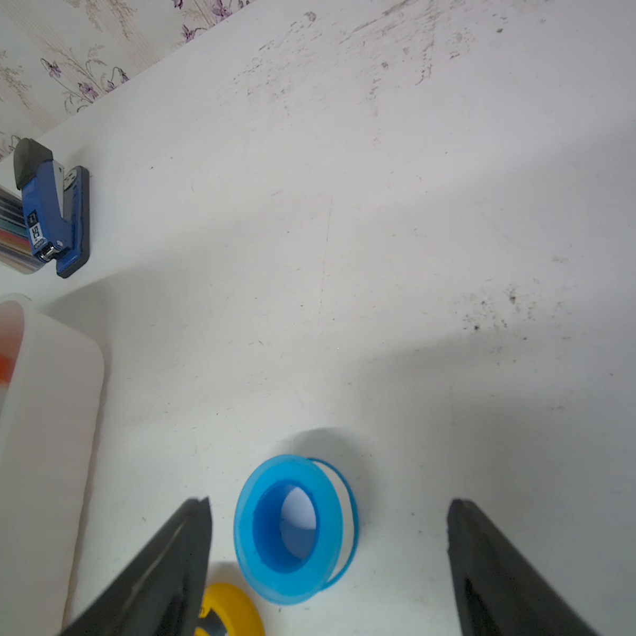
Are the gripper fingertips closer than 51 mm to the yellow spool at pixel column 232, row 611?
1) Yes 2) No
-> 2)
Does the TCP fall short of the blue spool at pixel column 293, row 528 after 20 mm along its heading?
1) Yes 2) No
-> 1)
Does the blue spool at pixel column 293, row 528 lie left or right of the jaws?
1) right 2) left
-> 2)
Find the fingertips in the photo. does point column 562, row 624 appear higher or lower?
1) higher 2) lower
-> 2)
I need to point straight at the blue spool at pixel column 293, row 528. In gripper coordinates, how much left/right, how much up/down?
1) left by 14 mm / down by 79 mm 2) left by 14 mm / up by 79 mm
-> 1)
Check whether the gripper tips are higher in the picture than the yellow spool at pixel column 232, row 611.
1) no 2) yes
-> 2)
